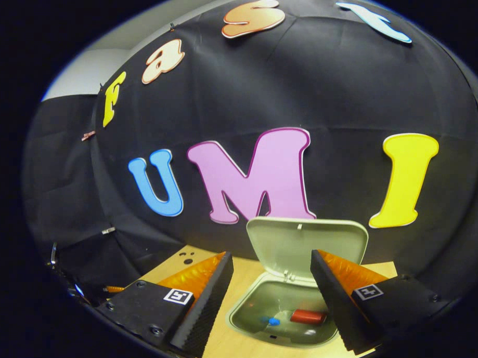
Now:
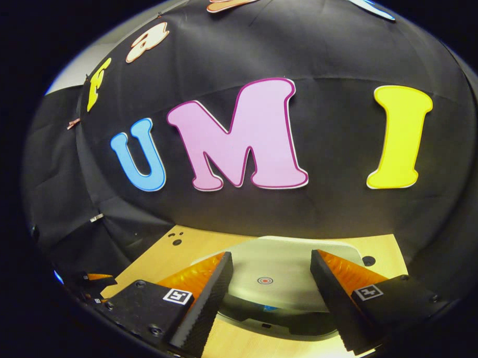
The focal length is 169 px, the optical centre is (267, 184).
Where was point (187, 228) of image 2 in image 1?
[198, 249]
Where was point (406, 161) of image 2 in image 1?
[407, 203]
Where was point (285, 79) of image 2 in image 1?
[301, 129]
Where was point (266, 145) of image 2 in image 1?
[280, 191]
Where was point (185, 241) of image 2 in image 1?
[197, 262]
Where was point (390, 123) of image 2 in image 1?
[395, 172]
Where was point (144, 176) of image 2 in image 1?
[161, 202]
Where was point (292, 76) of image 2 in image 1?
[308, 125]
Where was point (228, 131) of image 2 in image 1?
[246, 176]
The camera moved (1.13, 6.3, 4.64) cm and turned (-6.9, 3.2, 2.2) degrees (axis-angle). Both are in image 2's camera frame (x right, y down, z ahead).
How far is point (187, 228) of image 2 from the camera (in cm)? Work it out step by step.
In image 1: (198, 249)
Lens distortion: too large to triangulate
Depth by eye ≈ 82.0 cm
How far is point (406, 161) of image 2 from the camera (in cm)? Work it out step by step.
In image 1: (407, 203)
Lens distortion: too large to triangulate
Depth by eye ≈ 29.0 cm
